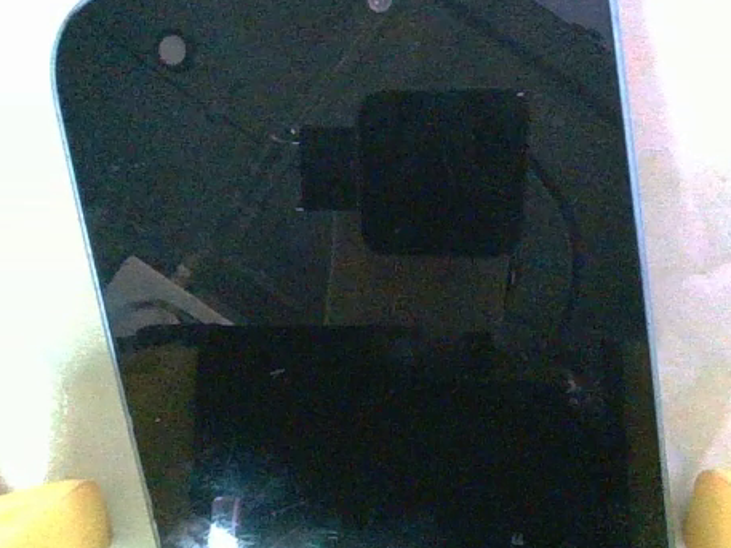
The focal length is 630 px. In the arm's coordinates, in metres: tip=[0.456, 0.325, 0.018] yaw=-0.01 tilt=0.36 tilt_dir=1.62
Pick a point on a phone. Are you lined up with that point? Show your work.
Phone: pixel (351, 323)
Going straight down, the gripper lands at: (398, 503)
Error right in the image ≈ -0.006 m
Error up in the image ≈ 0.028 m
Image right, in the arm's axes = (cos(yaw), sin(yaw)) = (cos(-0.01), sin(-0.01)) = (1.000, -0.010)
Image up, in the arm's axes = (-sin(yaw), cos(yaw)) = (0.010, 1.000)
Move = error right × image right + error up × image up = -0.006 × (1.000, -0.010) + 0.028 × (0.010, 1.000) = (-0.006, 0.028) m
Goal = tip + move = (0.456, 0.325) + (-0.006, 0.028) = (0.450, 0.353) m
Length of the move = √((-0.006)² + 0.028²) = 0.029 m
Lined up (within 0.02 m)? 0.029 ≥ 0.02, so no
